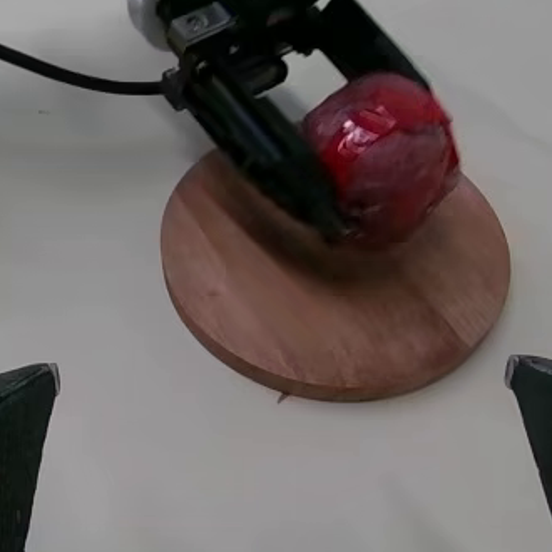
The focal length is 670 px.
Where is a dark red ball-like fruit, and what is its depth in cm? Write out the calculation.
Pixel: (380, 131)
Edges: (358, 81), (418, 226)
Size in the image = √((418 − 358)² + (226 − 81)²) = 157 px
Real size ≈ 5.6 cm
Depth = focal length × real size ÷ size in the image = 670 × 5.6 ÷ 157 = 23.9 cm
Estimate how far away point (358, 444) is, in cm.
23.4
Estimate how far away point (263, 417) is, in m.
0.239
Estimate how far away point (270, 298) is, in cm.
25.5
